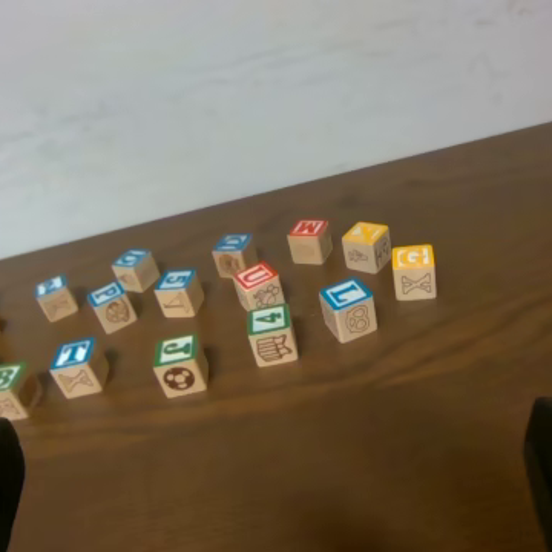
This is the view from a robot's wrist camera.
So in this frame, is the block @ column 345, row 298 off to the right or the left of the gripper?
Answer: right
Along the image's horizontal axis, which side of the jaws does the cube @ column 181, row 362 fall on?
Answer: left
